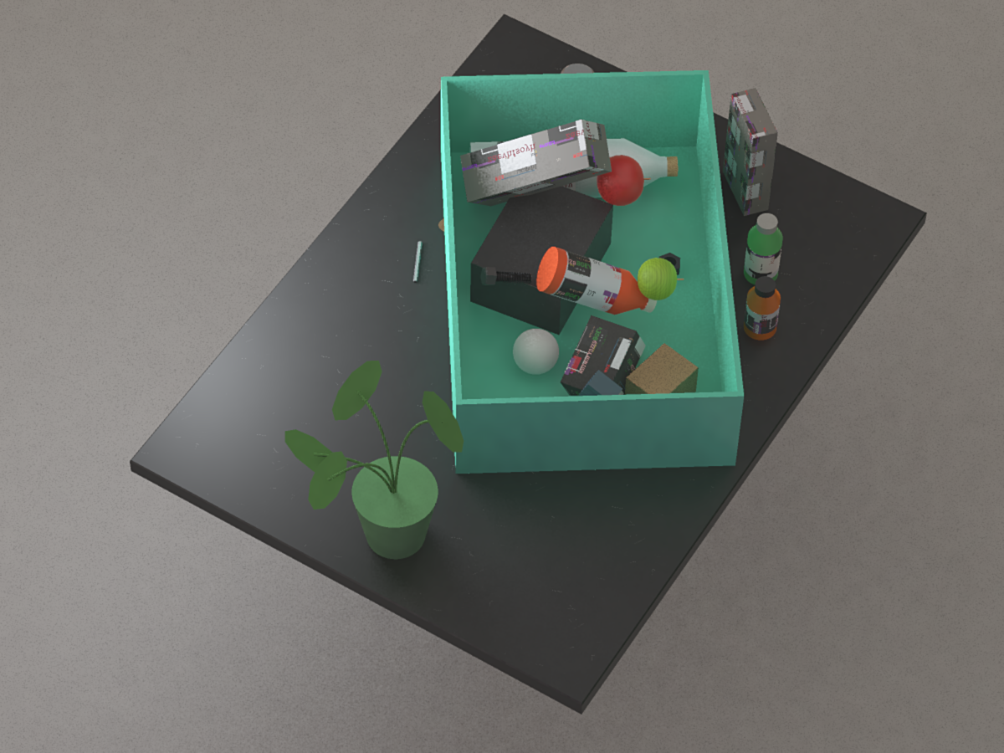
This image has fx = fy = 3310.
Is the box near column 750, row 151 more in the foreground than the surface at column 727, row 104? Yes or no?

Yes

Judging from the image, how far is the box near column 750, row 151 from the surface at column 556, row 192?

1.0 feet

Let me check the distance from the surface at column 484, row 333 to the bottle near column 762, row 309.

1.3 feet

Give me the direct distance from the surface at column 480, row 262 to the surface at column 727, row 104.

4.3 feet

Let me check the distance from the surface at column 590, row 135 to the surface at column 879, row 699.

3.6 feet

